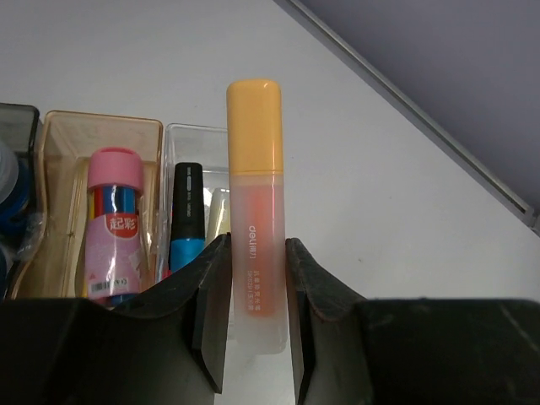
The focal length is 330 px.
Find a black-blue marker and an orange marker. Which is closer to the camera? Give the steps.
Black-blue marker: pixel (186, 219), depth ≈ 26.5 cm
Orange marker: pixel (254, 169), depth ≈ 13.8 cm
Compare the depths: 13.8 < 26.5
Answer: orange marker
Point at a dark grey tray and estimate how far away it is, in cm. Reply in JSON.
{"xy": [21, 114], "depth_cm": 22.4}
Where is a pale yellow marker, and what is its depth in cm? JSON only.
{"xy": [218, 212], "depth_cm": 29.9}
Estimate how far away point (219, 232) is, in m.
0.29
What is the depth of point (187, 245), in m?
0.26
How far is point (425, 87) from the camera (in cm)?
43.4
